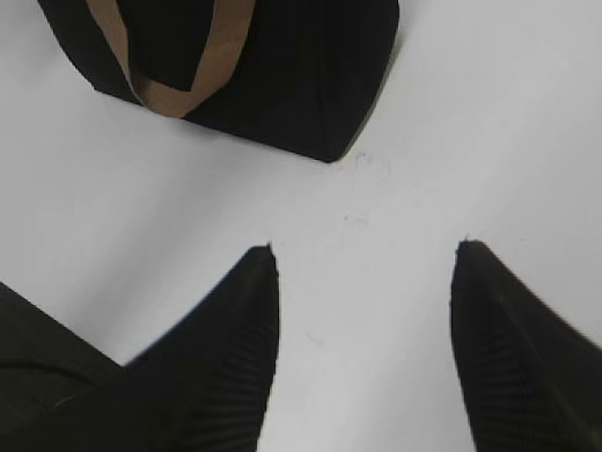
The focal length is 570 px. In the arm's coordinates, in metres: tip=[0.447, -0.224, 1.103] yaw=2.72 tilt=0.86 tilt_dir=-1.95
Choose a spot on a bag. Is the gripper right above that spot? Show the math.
Bag: at (246, 26)
Where the gripper would land: (383, 395)
Offset right in the picture: about -0.087 m
Offset up in the picture: about 0.230 m
Picture right, in the arm's axes = (cos(yaw), sin(yaw)) = (cos(2.72), sin(2.72)) = (-0.912, 0.409)
Picture up, in the arm's axes = (-sin(yaw), cos(yaw)) = (-0.409, -0.912)
Move = offset right * picture right + offset up * picture up = -0.087 * (-0.912, 0.409) + 0.230 * (-0.409, -0.912) = (-0.015, -0.245) m
New position = tip + move = (0.447, -0.224) + (-0.015, -0.245) = (0.432, -0.469) m
Length of the move = sqrt((-0.015)^2 + (-0.245)^2) = 0.245 m
Lined up (within 0.02 m)? 0.245 >= 0.02, so no
